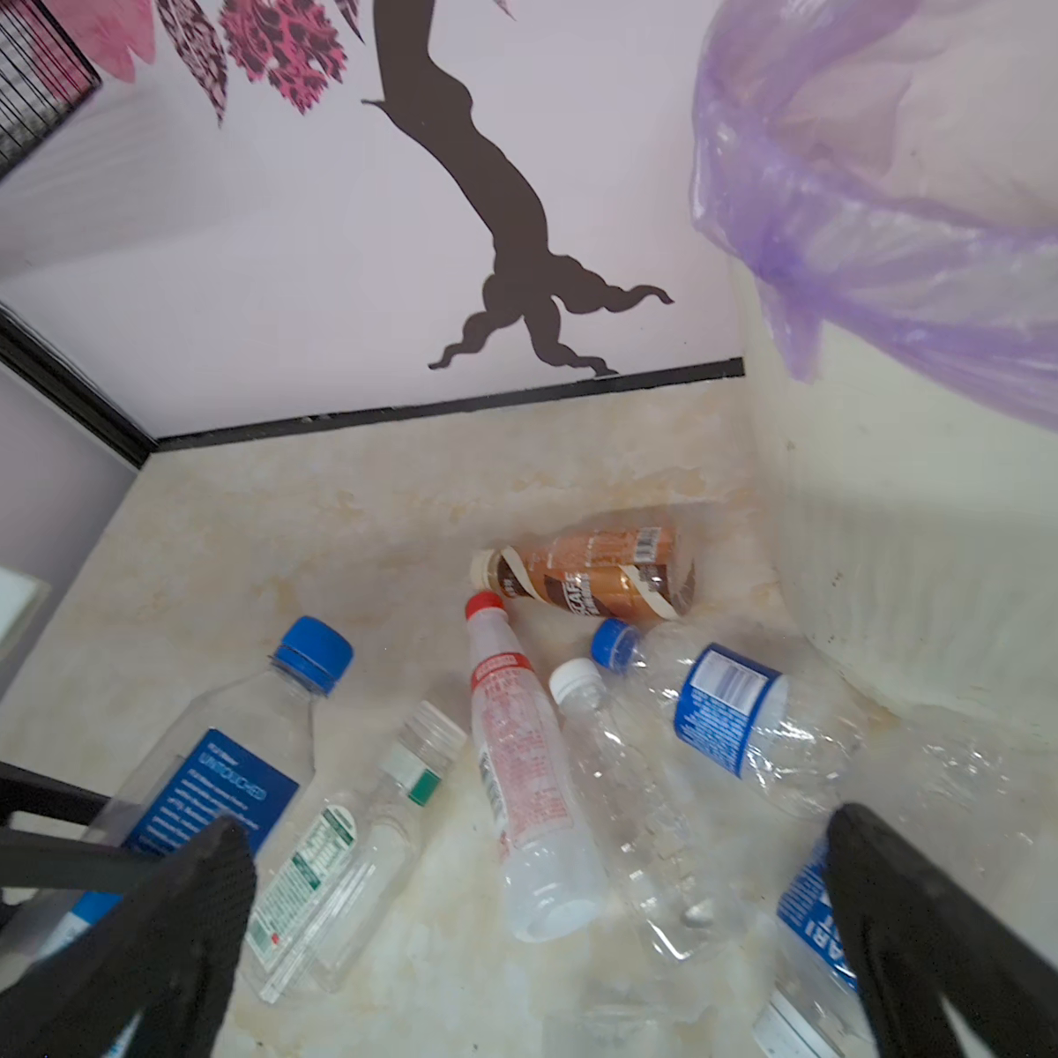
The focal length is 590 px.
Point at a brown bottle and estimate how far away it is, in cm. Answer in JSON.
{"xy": [622, 575], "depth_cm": 37.5}
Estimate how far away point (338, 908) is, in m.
0.326
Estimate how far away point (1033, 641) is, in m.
0.206
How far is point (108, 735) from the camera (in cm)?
52.6
